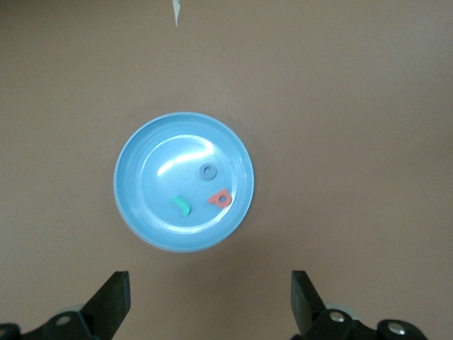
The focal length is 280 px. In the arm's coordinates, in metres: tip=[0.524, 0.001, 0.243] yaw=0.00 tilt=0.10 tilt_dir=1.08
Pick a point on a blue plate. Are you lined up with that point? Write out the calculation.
Blue plate: pixel (182, 182)
Where the gripper would land: (214, 214)
Error right in the image: about -0.046 m
Error up in the image: about 0.049 m
Image right, in the arm's axes = (cos(yaw), sin(yaw)) = (cos(0.00), sin(0.00)) = (1.000, 0.000)
Image up, in the arm's axes = (-sin(yaw), cos(yaw)) = (0.000, 1.000)
Move = error right * image right + error up * image up = -0.046 * (1.000, 0.000) + 0.049 * (0.000, 1.000) = (-0.046, 0.049) m
Target = tip + move = (0.524, 0.001) + (-0.046, 0.049) = (0.478, 0.050) m
Length of the move = sqrt((-0.046)^2 + 0.049^2) = 0.067 m
Lined up (within 0.02 m)? 0.067 >= 0.02, so no
